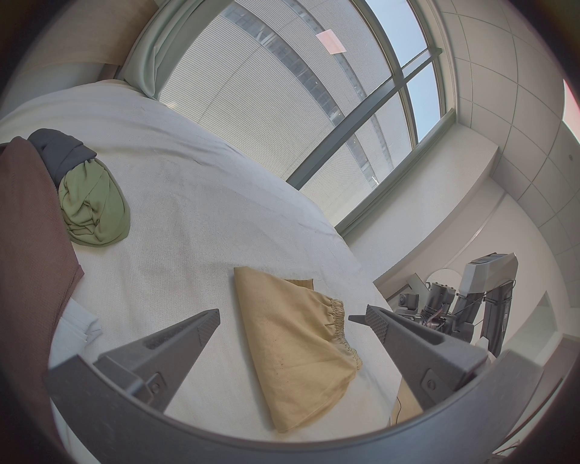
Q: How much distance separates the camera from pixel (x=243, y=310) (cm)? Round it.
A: 21 centimeters.
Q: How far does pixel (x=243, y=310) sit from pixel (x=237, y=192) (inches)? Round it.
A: Straight line: 16 inches.
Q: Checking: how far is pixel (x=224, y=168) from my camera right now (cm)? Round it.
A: 56 centimeters or so.
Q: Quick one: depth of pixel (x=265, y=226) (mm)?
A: It's about 472 millimeters away.
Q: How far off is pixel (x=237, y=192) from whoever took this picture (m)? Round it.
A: 0.50 meters, roughly.
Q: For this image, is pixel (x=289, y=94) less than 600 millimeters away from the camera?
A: No.
